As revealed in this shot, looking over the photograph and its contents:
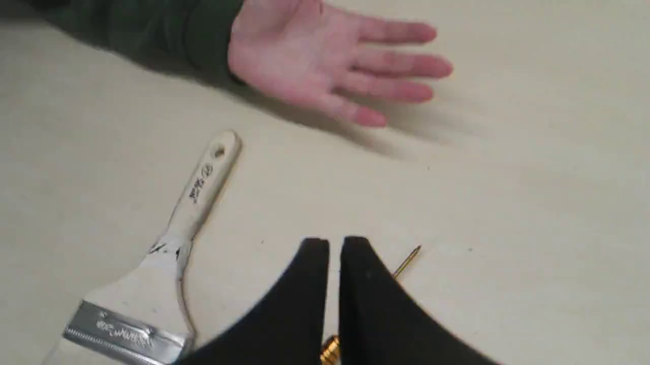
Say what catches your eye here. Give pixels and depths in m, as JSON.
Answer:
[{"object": "screwdriver", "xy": [408, 261], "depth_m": 0.315}]

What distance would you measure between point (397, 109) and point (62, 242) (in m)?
0.30

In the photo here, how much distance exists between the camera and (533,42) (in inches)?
15.23

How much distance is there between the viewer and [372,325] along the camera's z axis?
7.4 centimetres

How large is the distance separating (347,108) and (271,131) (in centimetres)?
8.9

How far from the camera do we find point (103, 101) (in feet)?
1.46

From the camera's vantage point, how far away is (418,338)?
0.231 ft

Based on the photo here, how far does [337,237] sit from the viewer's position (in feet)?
1.10

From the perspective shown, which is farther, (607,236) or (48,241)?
(48,241)

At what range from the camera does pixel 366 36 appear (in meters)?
0.34

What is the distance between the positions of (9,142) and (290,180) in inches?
11.43

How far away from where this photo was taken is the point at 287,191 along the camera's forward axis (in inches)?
14.19

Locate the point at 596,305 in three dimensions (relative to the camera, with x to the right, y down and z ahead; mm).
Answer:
(168, 83, 282)

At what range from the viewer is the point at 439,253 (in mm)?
315

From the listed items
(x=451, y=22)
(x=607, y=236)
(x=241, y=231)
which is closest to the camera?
(x=607, y=236)

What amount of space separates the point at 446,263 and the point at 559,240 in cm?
7.6

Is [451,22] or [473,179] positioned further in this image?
[451,22]

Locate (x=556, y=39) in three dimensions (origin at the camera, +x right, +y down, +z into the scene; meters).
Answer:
(0.194, -0.111, 0.384)
